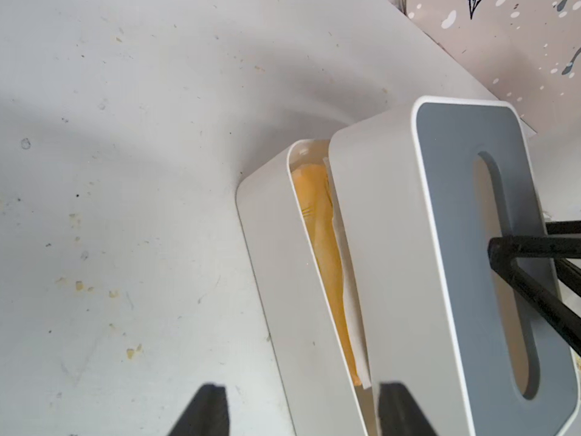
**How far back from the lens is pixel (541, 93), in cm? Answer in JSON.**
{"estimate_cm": 72.3}

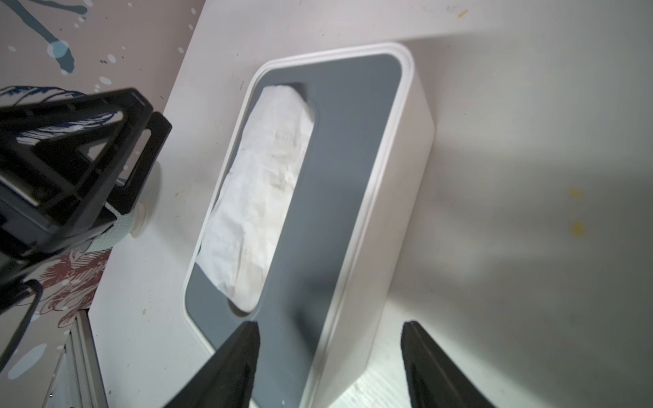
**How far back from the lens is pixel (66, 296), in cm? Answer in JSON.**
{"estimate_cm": 44.9}

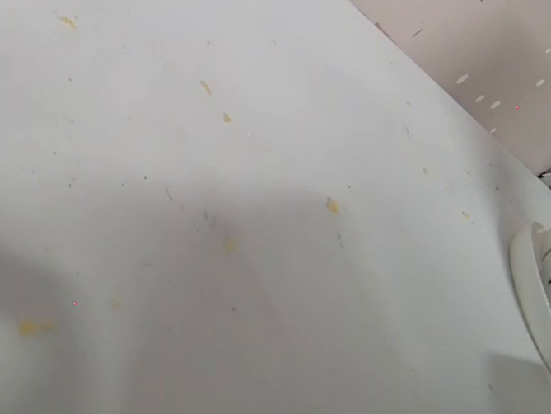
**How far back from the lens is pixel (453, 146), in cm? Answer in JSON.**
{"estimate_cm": 47.8}

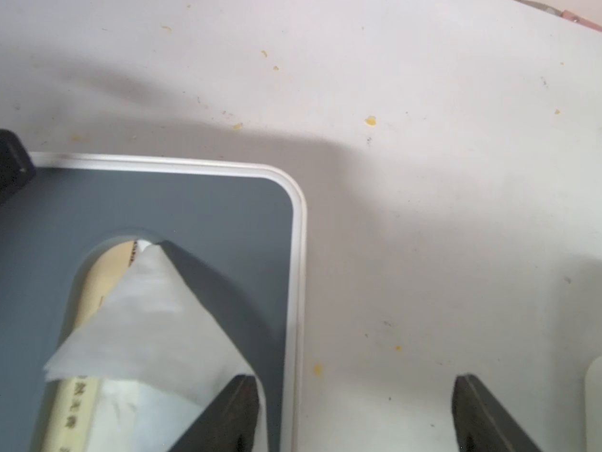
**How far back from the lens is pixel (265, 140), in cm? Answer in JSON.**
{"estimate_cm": 20.5}

